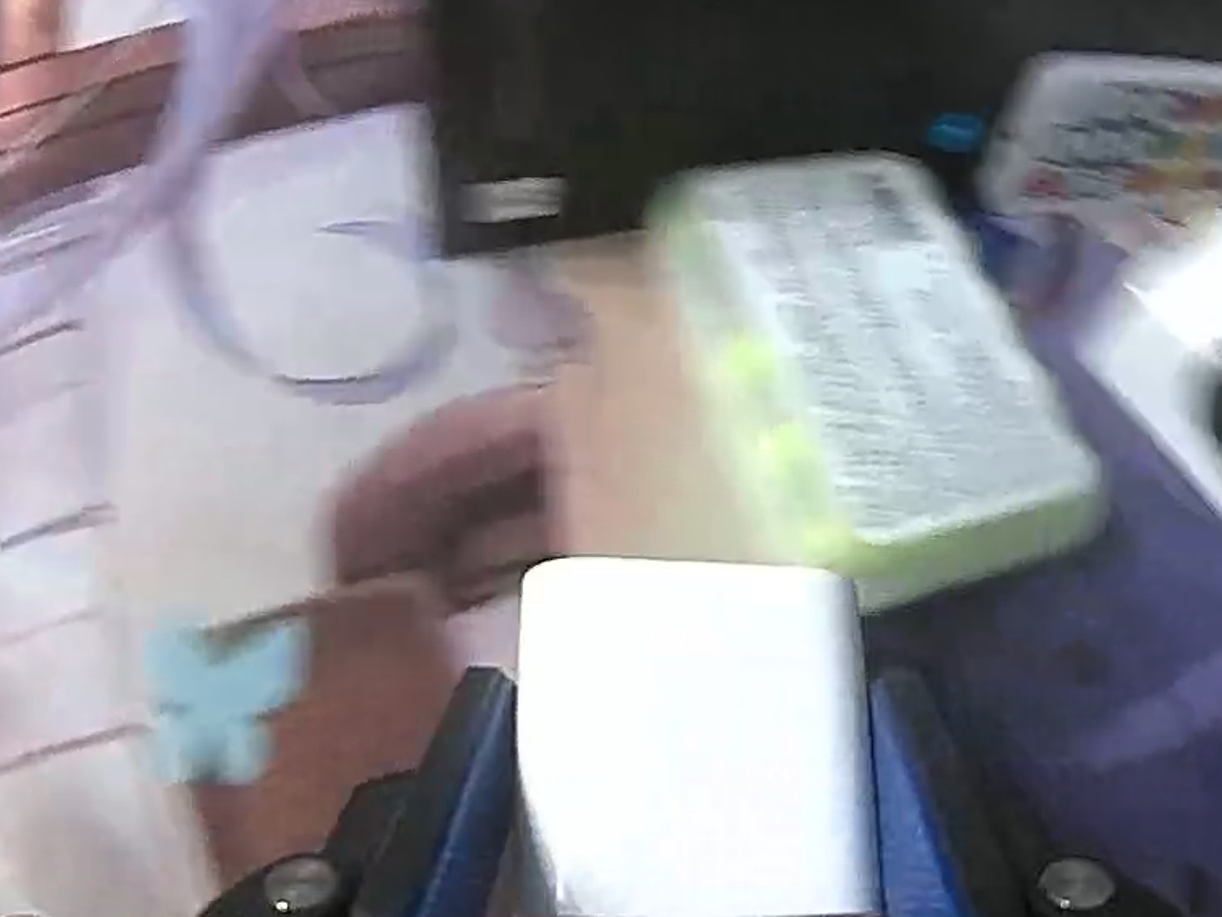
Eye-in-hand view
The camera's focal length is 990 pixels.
Any idea how wide the printed label is?
0.054 m
Which is at a greater distance from the camera, the white square plug-in charger or the printed label?
The printed label
Straight-line distance, the printed label near x=870, y=367 to the white square plug-in charger near x=696, y=754?
0.068 m
